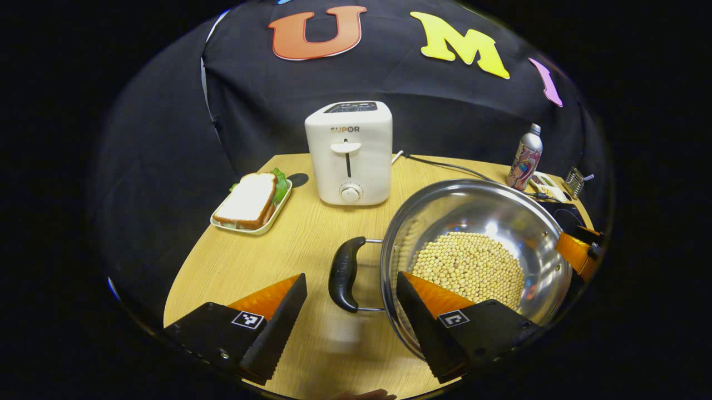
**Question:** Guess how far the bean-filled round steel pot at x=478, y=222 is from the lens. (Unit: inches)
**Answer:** 8.5 in.

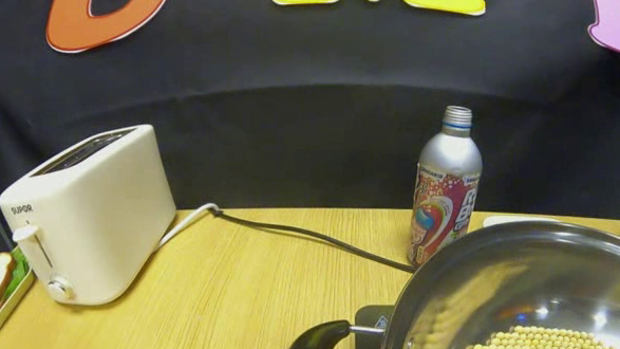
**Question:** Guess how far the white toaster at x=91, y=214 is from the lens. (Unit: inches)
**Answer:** 10.8 in.

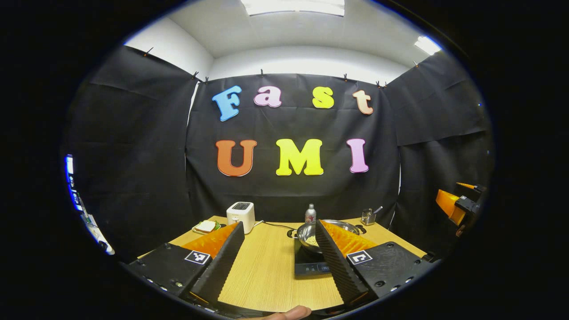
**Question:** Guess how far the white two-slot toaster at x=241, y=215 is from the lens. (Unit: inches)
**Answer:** 25.0 in.

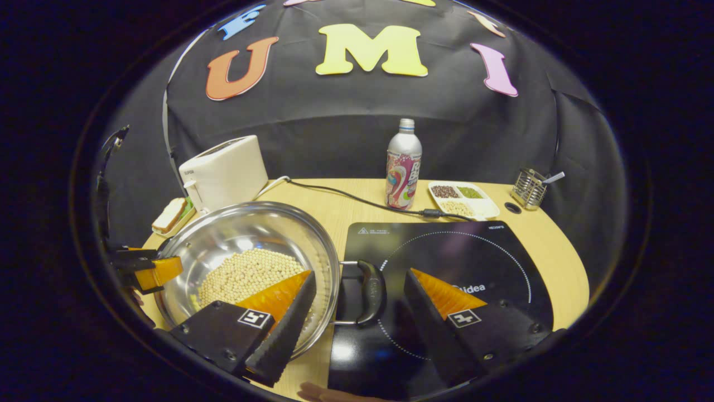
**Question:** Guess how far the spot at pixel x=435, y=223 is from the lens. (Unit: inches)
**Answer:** 10.2 in.

